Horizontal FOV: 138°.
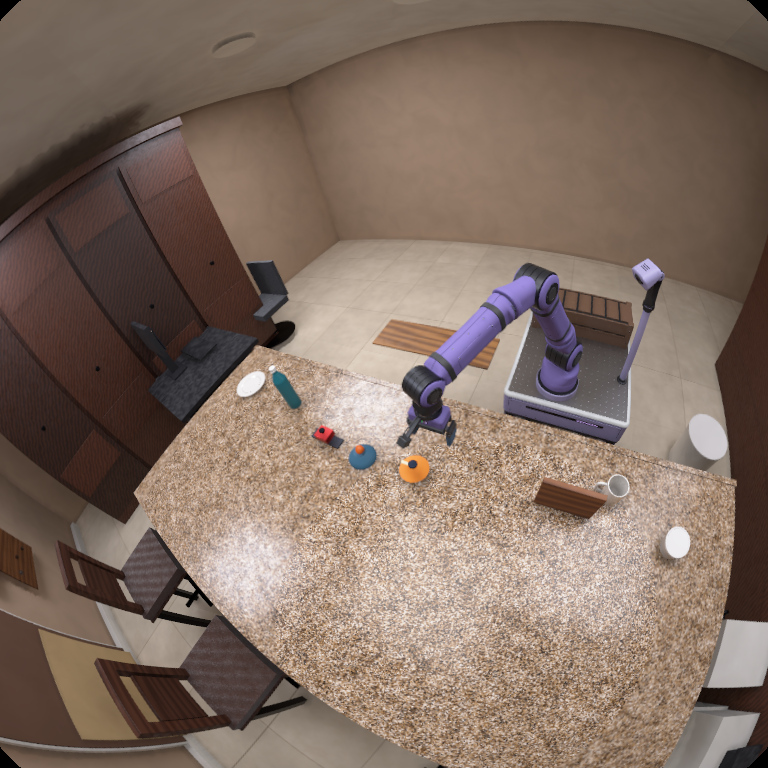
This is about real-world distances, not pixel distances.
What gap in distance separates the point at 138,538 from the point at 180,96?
449.7 cm

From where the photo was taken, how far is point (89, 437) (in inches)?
76.43

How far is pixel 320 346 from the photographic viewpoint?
3417 mm

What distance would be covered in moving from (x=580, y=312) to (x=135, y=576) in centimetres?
283.0

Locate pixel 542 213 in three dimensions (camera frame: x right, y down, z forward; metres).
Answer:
(2.077, -2.234, 3.405)

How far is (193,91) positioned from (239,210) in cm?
193.2

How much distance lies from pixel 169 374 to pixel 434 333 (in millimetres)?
2345

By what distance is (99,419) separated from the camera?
2023 millimetres

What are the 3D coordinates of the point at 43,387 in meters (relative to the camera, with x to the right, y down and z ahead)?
(-2.748, 0.028, 1.510)

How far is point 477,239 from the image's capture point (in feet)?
13.915

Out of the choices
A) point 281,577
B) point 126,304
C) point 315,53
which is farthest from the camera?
point 315,53

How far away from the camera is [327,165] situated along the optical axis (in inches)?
173.07

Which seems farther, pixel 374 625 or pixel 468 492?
pixel 468 492

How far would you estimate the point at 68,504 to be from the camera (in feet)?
7.784

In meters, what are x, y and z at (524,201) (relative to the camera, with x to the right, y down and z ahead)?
(1.839, -2.389, 3.419)

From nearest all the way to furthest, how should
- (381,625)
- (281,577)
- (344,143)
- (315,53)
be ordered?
1. (381,625)
2. (281,577)
3. (315,53)
4. (344,143)

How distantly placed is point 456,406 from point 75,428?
9.947 feet

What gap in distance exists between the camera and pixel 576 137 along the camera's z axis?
240.5 cm

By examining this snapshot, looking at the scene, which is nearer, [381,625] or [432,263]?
[381,625]

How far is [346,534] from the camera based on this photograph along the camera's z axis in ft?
3.524

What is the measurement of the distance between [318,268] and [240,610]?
15.998 feet

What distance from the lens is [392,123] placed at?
133.28 inches
